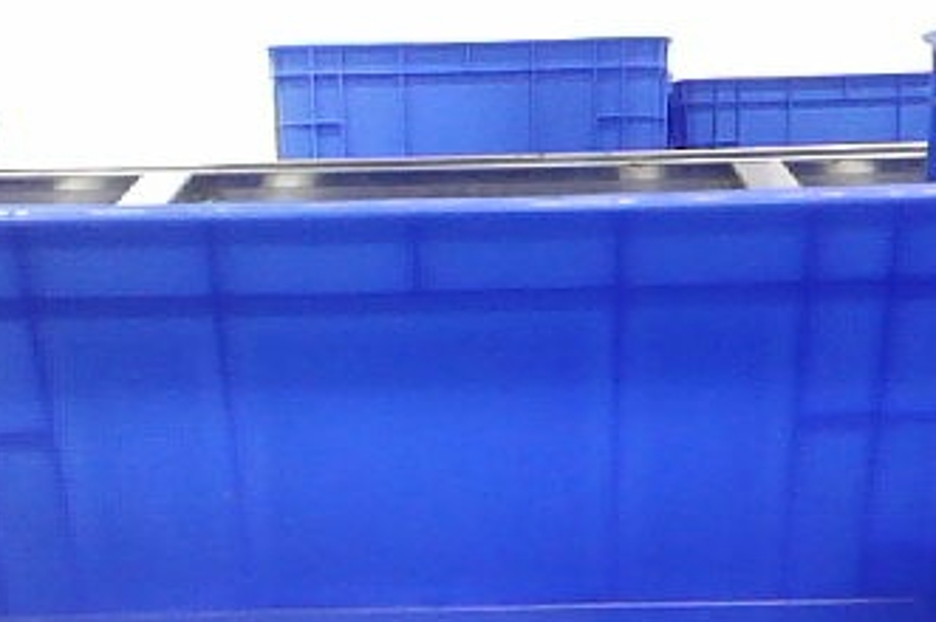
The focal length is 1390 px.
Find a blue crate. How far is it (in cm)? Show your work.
Position in the image: (499, 94)
Edge pixels: (276, 103), (666, 93)
Span in pixels = sqrt((666 - 276)^2 + (103 - 93)^2) = 390 px
Physical span ≈ 41.8 cm
Distance from the camera = focal length * physical span / span in pixels = 1390 * 41.8 / 390 = 149.0 cm
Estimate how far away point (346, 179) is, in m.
1.14
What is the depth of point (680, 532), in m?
0.52
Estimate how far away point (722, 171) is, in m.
1.13
